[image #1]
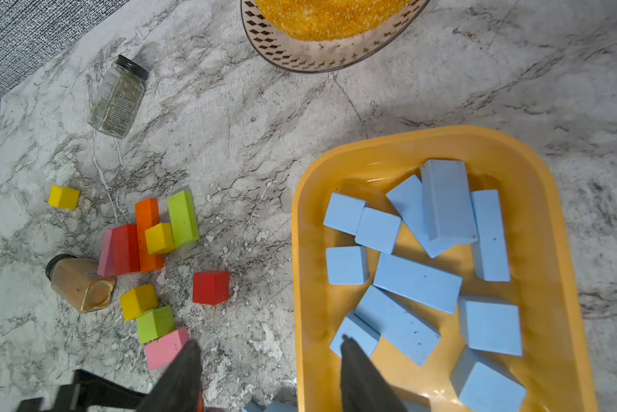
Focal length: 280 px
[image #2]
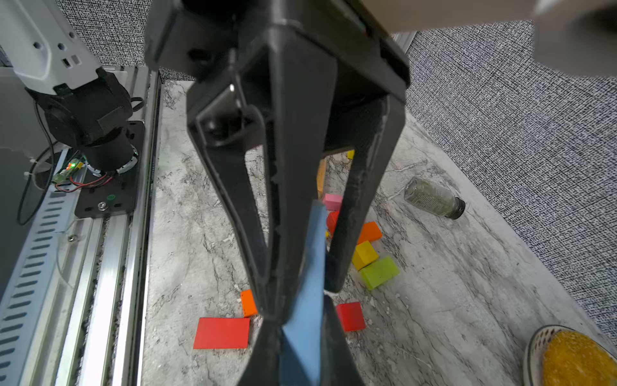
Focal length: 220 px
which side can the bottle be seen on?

right

